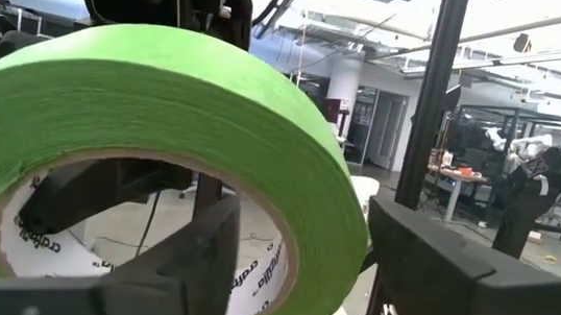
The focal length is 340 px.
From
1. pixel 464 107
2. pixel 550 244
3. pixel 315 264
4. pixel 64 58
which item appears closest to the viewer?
pixel 64 58

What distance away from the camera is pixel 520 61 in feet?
14.56

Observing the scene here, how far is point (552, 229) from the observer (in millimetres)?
4318

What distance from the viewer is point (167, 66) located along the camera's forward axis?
0.07 meters

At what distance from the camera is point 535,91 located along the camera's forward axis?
4.64 meters

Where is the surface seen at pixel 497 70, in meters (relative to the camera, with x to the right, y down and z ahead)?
(3.068, -1.230, 4.751)

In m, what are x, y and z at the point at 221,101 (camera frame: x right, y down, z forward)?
(-0.012, -0.012, 0.070)

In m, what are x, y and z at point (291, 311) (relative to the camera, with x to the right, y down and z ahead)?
(0.003, 0.050, 0.109)

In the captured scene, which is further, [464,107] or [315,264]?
[464,107]

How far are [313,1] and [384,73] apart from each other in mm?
1424

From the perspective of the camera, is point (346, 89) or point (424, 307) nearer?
point (424, 307)

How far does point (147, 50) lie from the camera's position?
0.07 metres

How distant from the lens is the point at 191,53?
0.243ft

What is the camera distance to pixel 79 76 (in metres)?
0.07

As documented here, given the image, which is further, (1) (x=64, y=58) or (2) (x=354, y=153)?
(2) (x=354, y=153)

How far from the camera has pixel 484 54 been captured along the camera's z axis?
4567 mm

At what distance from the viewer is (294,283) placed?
0.10 m

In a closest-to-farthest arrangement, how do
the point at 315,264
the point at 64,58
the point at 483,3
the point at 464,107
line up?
the point at 64,58 → the point at 315,264 → the point at 483,3 → the point at 464,107

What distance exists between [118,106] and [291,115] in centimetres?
3.7

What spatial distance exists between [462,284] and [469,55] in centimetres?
539.0

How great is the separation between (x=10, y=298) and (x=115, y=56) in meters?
0.05

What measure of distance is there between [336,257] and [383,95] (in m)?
5.08

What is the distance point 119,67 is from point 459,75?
18.001ft
